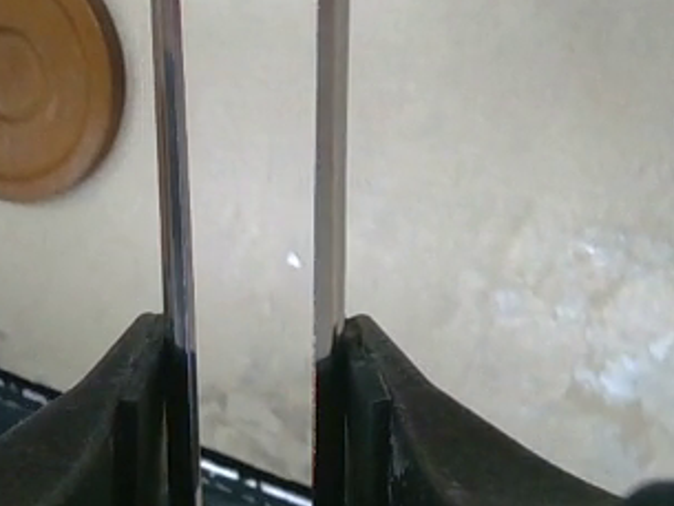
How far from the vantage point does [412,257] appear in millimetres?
324

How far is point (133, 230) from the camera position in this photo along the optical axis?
1.192 feet

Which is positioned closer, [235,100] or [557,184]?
[557,184]

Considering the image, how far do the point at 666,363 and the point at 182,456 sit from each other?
22.0 centimetres

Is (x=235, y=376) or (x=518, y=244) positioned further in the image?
(x=235, y=376)

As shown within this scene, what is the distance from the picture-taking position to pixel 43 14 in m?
0.34

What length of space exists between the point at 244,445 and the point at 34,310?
0.12 metres

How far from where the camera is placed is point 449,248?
0.32m

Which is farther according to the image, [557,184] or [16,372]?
[16,372]

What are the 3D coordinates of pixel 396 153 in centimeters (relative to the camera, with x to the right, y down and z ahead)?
(2.1, -3.6, 31.5)

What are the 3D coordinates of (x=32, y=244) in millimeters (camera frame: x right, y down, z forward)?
(-139, -4, 385)

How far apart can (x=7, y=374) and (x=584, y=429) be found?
26.7 centimetres

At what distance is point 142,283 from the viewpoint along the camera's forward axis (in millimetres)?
370

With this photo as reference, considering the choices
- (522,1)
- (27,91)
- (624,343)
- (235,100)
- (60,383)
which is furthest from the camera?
(60,383)

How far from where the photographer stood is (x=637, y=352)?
306mm

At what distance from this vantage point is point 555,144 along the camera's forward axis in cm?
29.6

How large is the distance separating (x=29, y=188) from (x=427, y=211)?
0.17 m

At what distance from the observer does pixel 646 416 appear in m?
0.31

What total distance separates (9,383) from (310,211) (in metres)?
0.19

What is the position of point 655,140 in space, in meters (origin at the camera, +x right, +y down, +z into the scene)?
(0.101, -0.036, 0.285)

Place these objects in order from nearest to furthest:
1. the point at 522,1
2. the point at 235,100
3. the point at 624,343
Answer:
the point at 522,1 → the point at 624,343 → the point at 235,100

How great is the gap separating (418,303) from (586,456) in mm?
81

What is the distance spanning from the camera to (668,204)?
289 mm
